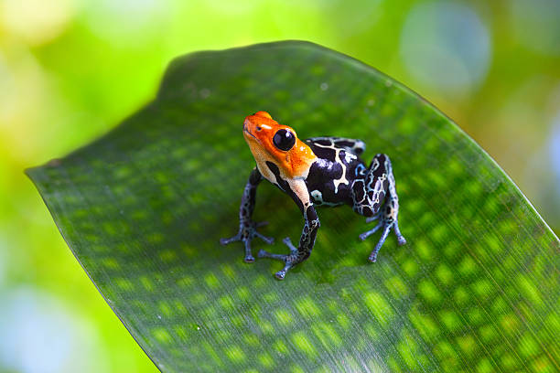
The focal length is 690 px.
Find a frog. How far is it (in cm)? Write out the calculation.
Location: (314, 186)
Opposite edges: (252, 173), (398, 204)
Size in pixels = √((398 - 252)² + (204 - 173)²) = 149 px
Actual size ≈ 1.6 cm
Distance from the camera = focal length · actual size / size in pixels = 690 · 1.6 / 149 = 7.4 cm
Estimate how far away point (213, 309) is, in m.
0.06
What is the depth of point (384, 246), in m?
0.07
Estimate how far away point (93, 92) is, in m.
0.10
